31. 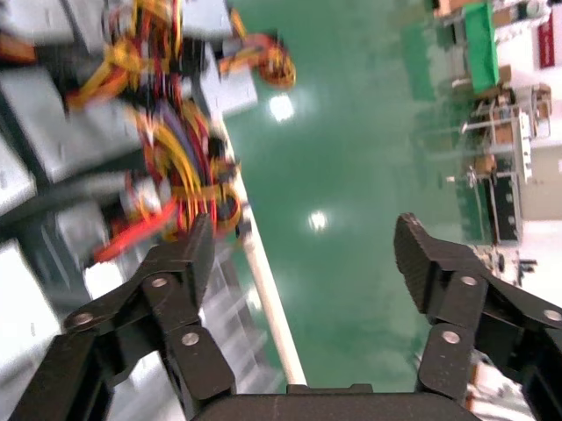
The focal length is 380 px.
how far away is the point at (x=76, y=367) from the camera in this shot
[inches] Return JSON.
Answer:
{"answer_in": 3.2}
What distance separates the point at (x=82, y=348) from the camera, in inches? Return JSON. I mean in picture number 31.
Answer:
{"answer_in": 3.4}
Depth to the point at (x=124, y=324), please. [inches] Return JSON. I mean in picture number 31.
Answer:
{"answer_in": 3.9}
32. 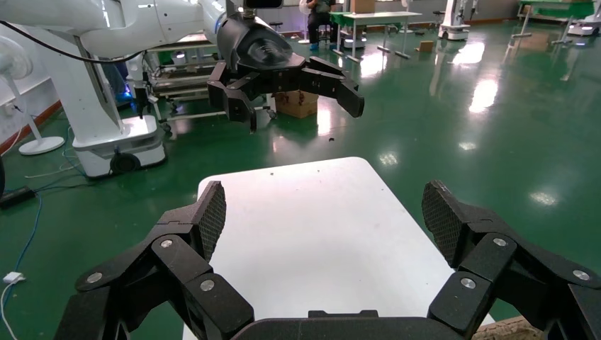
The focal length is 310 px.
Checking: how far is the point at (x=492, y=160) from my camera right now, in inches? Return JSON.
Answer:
{"answer_in": 77.6}
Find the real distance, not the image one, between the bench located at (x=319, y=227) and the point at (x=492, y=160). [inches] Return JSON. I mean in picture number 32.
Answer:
{"answer_in": 66.0}
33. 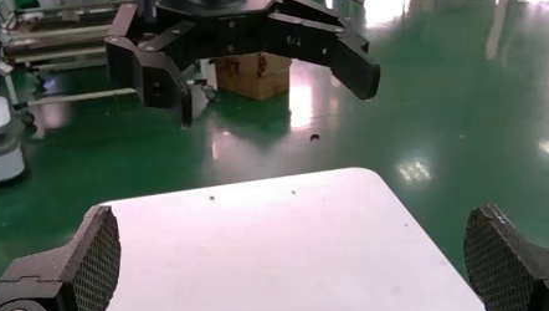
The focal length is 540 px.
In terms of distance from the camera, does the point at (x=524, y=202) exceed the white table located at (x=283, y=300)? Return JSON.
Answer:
{"answer": true}
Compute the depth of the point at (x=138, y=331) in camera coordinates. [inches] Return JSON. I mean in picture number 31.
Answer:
{"answer_in": 4.0}
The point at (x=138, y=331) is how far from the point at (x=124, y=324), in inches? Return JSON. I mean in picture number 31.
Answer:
{"answer_in": 0.2}
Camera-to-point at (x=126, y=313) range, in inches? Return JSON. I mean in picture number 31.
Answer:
{"answer_in": 4.0}
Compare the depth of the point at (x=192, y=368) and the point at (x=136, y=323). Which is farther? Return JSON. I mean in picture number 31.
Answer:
{"answer": "point at (x=136, y=323)"}
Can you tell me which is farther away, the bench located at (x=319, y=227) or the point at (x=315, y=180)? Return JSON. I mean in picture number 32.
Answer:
{"answer": "point at (x=315, y=180)"}
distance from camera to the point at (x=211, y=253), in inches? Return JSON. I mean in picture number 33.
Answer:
{"answer_in": 34.0}
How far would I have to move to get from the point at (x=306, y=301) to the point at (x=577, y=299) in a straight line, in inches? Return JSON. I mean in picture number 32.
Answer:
{"answer_in": 23.0}
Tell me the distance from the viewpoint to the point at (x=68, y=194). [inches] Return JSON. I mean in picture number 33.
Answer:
{"answer_in": 80.6}
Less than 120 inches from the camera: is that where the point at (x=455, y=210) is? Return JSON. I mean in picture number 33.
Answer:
{"answer": true}
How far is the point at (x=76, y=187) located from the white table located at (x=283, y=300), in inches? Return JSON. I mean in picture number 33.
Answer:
{"answer_in": 61.0}
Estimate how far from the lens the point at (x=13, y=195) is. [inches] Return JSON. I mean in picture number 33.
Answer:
{"answer_in": 81.2}
